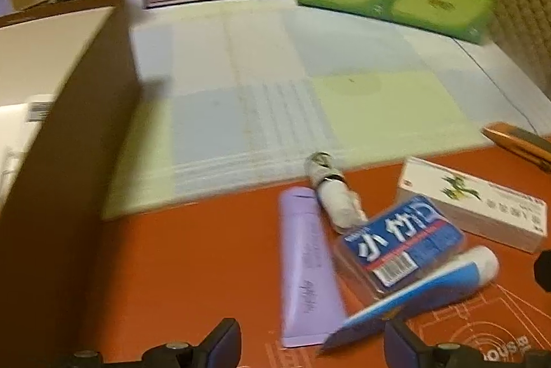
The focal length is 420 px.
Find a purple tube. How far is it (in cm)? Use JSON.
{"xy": [309, 296], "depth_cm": 26.9}
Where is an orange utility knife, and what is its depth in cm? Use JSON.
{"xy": [536, 149], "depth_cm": 36.7}
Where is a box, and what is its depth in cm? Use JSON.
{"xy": [489, 210], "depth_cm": 30.4}
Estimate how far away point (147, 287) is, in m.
0.278
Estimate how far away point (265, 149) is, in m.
0.362
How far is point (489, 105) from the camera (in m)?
0.425
